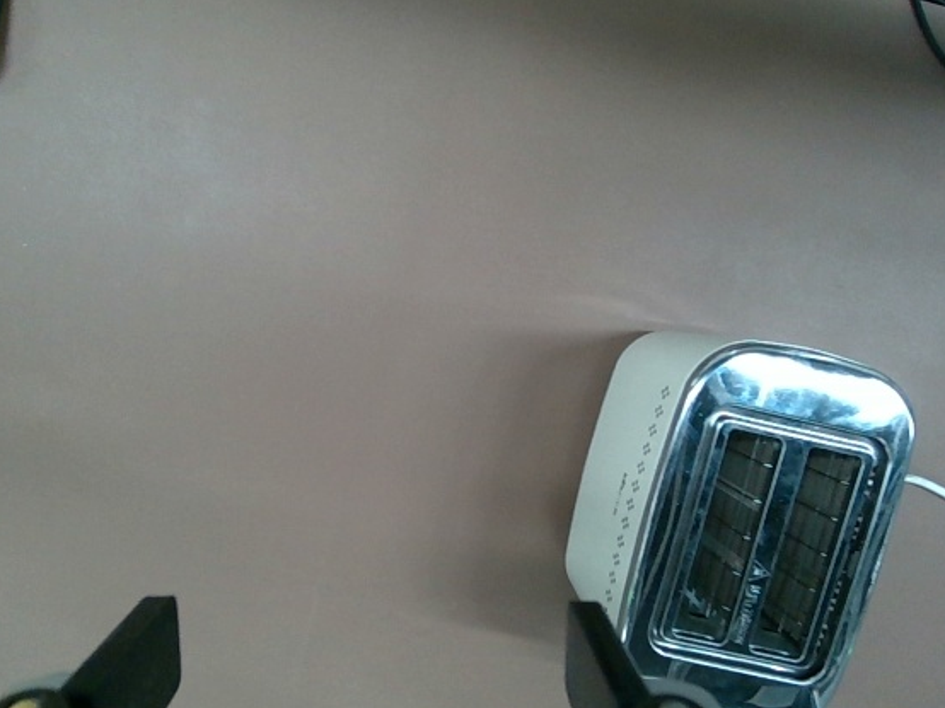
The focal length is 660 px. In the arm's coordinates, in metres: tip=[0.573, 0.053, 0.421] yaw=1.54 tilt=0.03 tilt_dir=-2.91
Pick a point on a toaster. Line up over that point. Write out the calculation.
Toaster: at (742, 481)
Going straight down, the gripper lands at: (409, 402)
Error right in the picture ≈ 0.218 m
Error up in the picture ≈ -0.035 m
Picture right, in the arm's axes = (cos(yaw), sin(yaw)) = (cos(1.54), sin(1.54)) = (0.031, 1.000)
Picture up, in the arm's axes = (-sin(yaw), cos(yaw)) = (-1.000, 0.031)
Move = error right × picture right + error up × picture up = 0.218 × (0.031, 1.000) + (-0.035) × (-1.000, 0.031) = (0.042, 0.217) m
New position = tip + move = (0.573, 0.053) + (0.042, 0.217) = (0.615, 0.270) m
Length of the move = √(0.042² + 0.217²) = 0.221 m
Lined up before moving (within 0.02 m)? 0.221 ≥ 0.02, so no
